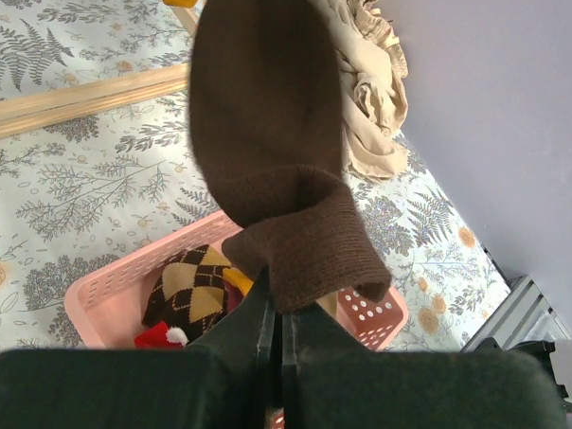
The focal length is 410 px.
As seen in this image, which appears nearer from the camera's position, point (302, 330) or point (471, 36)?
point (302, 330)

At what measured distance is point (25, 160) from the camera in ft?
1.362

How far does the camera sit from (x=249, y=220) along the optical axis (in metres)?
0.139

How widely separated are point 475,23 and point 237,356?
80.1 centimetres

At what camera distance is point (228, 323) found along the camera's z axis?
0.090 meters

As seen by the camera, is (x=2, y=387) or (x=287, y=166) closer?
(x=2, y=387)

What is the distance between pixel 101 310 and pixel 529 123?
71.2cm

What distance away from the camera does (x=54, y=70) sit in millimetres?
479

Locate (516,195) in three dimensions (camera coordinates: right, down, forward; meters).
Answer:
(0.425, -0.035, 0.744)

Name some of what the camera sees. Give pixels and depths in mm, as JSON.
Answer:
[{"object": "brown sock", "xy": [263, 113], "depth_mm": 144}]

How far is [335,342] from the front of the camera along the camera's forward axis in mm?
78

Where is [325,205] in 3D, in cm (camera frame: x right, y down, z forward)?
(1.1, -0.2, 11.3)

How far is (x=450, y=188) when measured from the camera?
78.6cm

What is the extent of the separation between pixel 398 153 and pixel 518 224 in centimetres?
30.0

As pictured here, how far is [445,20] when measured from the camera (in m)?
0.736

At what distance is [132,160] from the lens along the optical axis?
0.475 meters

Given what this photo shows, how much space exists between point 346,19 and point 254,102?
717mm

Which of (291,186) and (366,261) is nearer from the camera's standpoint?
(366,261)
